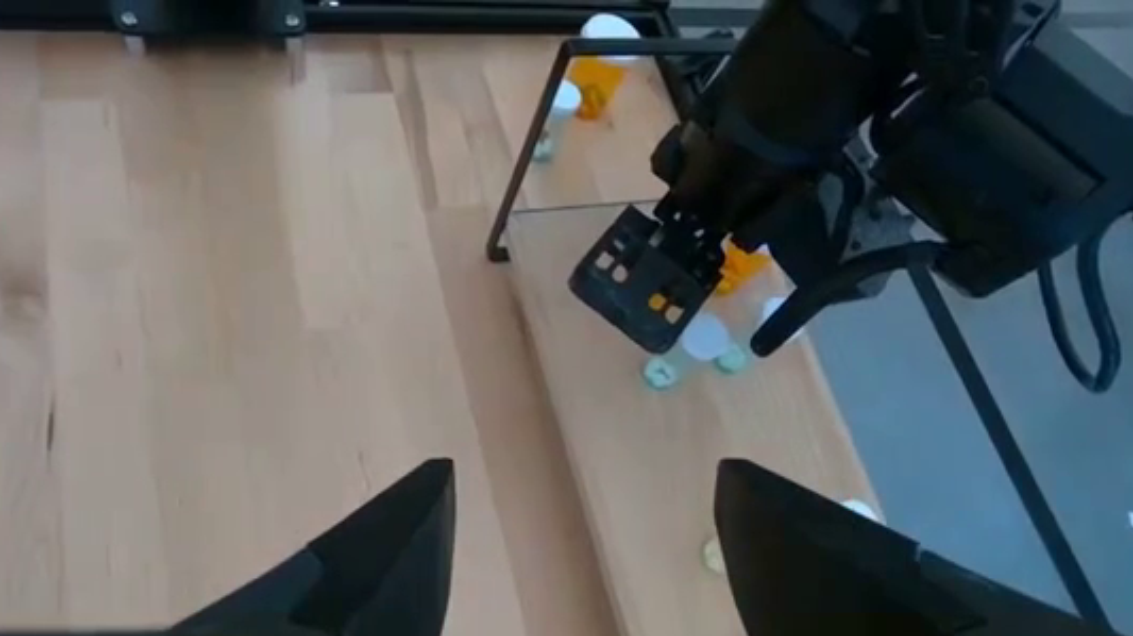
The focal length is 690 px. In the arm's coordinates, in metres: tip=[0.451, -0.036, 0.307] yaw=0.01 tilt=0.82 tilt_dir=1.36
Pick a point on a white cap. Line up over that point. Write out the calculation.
White cap: at (704, 339)
Going straight down, the gripper lands at: (399, 633)
Offset right in the picture: about 0.150 m
Offset up in the picture: about 0.152 m
Picture right, in the arm's axes = (cos(yaw), sin(yaw)) = (cos(0.01), sin(0.01)) = (1.000, 0.010)
Picture up, in the arm's axes = (-sin(yaw), cos(yaw)) = (-0.010, 1.000)
Move = offset right * picture right + offset up * picture up = 0.150 * (1.000, 0.010) + 0.152 * (-0.010, 1.000) = (0.148, 0.153) m
Goal = tip + move = (0.451, -0.036) + (0.148, 0.153) = (0.599, 0.117) m
Length of the move = sqrt(0.148^2 + 0.153^2) = 0.213 m
Lined up before moving (within 0.02 m)? 0.213 >= 0.02, so no
